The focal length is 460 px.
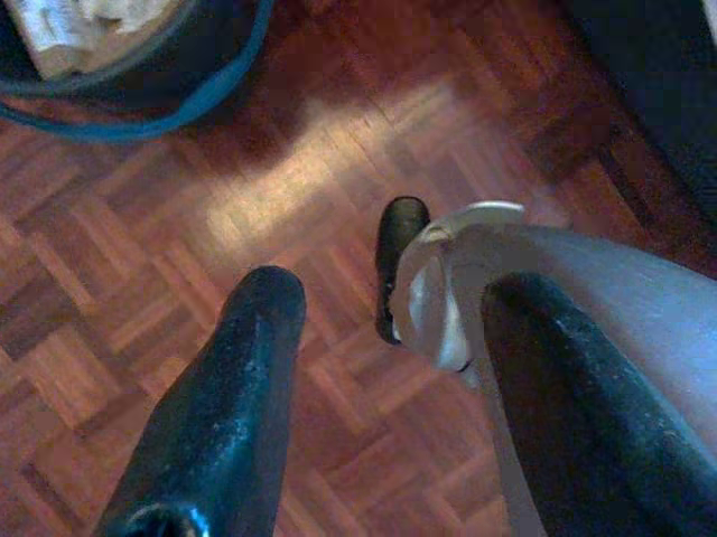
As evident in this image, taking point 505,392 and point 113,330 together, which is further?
point 113,330

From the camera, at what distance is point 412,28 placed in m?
0.573

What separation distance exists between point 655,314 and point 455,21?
565 millimetres

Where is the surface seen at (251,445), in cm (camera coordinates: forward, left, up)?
(5.8, 1.4, -2.3)

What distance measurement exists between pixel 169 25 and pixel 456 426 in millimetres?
571

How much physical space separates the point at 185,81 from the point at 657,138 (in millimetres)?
559

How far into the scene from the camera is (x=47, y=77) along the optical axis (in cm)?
40.7

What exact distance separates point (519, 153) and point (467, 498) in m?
0.485

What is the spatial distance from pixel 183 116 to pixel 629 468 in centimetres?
44.0

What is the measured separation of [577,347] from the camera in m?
0.069

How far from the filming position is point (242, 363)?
0.065 meters

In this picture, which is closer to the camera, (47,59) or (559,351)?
(559,351)

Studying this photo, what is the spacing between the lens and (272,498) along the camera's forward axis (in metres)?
0.069

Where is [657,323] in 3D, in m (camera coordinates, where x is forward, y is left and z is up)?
(0.113, -0.077, -0.014)

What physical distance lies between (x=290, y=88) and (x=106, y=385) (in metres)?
0.483

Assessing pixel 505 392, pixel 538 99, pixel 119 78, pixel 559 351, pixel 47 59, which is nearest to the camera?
pixel 559 351

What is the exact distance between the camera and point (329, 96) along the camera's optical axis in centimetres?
58.3

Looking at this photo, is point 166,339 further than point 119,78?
Yes

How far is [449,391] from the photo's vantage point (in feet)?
2.037

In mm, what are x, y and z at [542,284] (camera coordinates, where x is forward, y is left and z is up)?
(88, -36, -3)

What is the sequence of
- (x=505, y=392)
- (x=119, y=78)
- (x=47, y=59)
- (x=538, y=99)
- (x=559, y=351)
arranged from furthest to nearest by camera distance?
(x=538, y=99) > (x=47, y=59) > (x=119, y=78) > (x=505, y=392) > (x=559, y=351)

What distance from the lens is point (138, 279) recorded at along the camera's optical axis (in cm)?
61.2

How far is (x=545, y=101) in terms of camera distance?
57.9 cm
